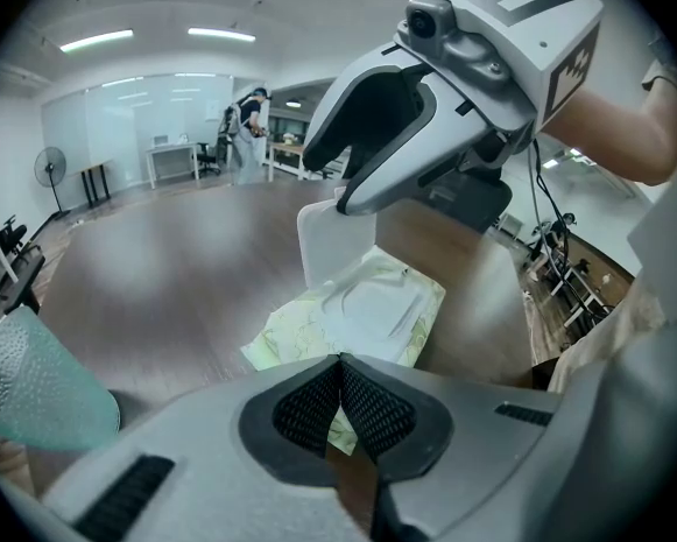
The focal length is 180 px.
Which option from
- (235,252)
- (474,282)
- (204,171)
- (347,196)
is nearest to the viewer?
(347,196)

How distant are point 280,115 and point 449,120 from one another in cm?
630.7

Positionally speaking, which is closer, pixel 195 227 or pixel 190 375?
pixel 190 375

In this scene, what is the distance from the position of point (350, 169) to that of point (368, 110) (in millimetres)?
1710

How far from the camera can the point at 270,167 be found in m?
2.84

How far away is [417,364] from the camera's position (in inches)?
6.39

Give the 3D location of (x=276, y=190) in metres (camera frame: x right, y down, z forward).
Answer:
(-0.188, -0.247, 0.493)

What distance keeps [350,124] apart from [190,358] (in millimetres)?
232

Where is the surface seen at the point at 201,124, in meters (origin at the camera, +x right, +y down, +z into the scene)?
(-3.135, -3.383, 2.663)

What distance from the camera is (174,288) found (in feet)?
0.52

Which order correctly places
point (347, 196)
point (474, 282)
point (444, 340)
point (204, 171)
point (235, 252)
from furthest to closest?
point (204, 171)
point (474, 282)
point (235, 252)
point (444, 340)
point (347, 196)

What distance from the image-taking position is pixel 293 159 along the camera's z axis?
4297 millimetres

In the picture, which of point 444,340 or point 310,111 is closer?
point 444,340

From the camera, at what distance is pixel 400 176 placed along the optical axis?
8.6 cm

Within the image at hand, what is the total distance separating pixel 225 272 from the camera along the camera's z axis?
0.20 meters

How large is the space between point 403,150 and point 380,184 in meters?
0.02

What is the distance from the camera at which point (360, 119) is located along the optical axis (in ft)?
0.37

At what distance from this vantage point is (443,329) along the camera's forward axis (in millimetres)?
207

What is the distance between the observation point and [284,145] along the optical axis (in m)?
2.47

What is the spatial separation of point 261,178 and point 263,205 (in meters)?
3.67

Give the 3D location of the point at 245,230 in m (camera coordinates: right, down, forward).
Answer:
(-0.165, -0.072, 0.285)

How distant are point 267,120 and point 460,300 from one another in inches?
218.71
